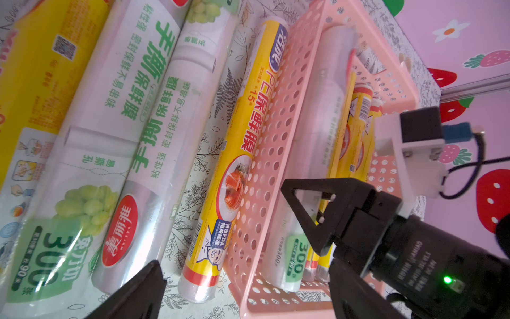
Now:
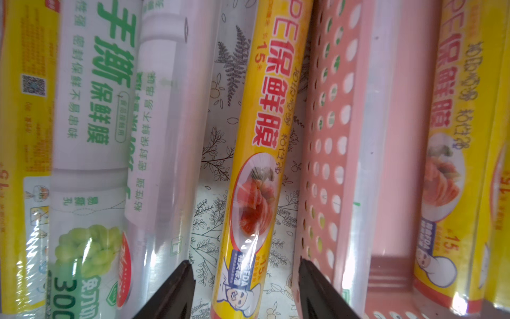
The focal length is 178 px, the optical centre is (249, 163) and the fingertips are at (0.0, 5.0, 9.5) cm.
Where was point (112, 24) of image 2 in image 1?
[162, 37]
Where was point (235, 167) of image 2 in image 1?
[224, 160]
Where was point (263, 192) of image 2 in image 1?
[242, 180]
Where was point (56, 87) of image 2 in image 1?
[98, 61]
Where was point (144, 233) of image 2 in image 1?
[156, 197]
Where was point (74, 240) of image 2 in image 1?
[83, 196]
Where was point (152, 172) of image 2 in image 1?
[173, 150]
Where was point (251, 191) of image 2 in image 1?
[236, 178]
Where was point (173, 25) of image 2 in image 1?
[208, 59]
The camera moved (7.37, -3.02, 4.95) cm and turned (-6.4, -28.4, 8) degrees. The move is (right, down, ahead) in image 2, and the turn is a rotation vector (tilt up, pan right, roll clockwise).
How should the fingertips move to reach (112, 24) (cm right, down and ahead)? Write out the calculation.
In image 1: (162, 37)
Lens distortion: small
With the camera's turn undone = (162, 37) rotated by (6.4, 28.4, -8) degrees = (237, 31)
Disparity in x = 237 - 112 = 125 px
Pixels from centre = 237 - 249 = -12 px
Depth = (focal length * move right - pixels from centre * move ahead) / disparity = (178 * 7.37 - (-12) * 4.95) / 125 = (1311.86 - (-59.4)) / 125 = 1371.26 / 125 = 11.0 cm
Right of the camera ≈ -8.5 cm
Down from the camera ≈ -8.1 cm
Offset = (right, down, depth) - fingertips = (-8.5, -8.1, 11.0) - (0.0, 5.0, 9.5) = (-8.5, -13.1, 1.5) cm
Between the fingers? no
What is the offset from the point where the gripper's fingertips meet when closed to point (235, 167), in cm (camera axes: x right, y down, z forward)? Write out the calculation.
In image 1: (224, 160)
Lens distortion: small
With the camera's turn undone = (224, 160) rotated by (6.4, 28.4, -8) degrees = (313, 136)
Disparity in x = 313 - 235 = 78 px
Pixels from centre = 313 - 249 = 64 px
Depth = (focal length * move right - pixels from centre * move ahead) / disparity = (178 * 7.37 - 64 * 4.95) / 78 = (1311.86 - 316.8) / 78 = 995.06 / 78 = 12.8 cm
Right of the camera = (x - centre x) * depth / focal length = (235 - 249) * 12.8 / 178 = -1.0 cm
Down from the camera = (y - centre y) * depth / focal length = (167 - 163) * 12.8 / 178 = 0.3 cm
Offset = (right, down, depth) - fingertips = (-1.0, 0.3, 12.8) - (0.0, 5.0, 9.5) = (-1.0, -4.7, 3.3) cm
Between the fingers? no
